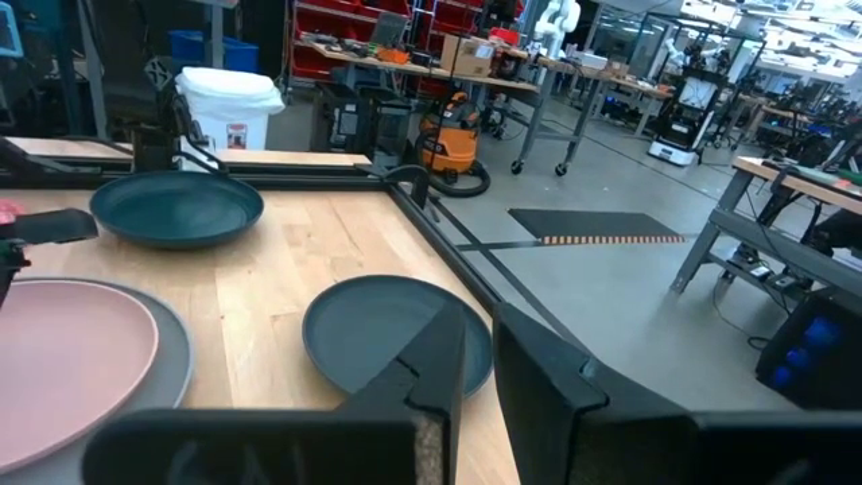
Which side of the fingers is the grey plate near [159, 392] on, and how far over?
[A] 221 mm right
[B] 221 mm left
[B] 221 mm left
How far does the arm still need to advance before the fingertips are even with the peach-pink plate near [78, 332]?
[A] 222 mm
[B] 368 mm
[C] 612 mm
[A] 222 mm
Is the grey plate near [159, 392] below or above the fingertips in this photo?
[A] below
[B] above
[A] below
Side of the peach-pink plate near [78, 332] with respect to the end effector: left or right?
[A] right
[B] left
[B] left
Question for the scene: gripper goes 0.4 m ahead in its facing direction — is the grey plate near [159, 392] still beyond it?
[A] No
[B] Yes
[A] No
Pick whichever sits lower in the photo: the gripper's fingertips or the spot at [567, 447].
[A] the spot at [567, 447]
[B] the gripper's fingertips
[A] the spot at [567, 447]
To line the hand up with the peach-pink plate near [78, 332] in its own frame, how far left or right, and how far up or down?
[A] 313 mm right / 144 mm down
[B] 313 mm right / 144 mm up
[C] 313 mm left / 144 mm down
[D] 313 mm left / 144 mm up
[C] 313 mm left / 144 mm down
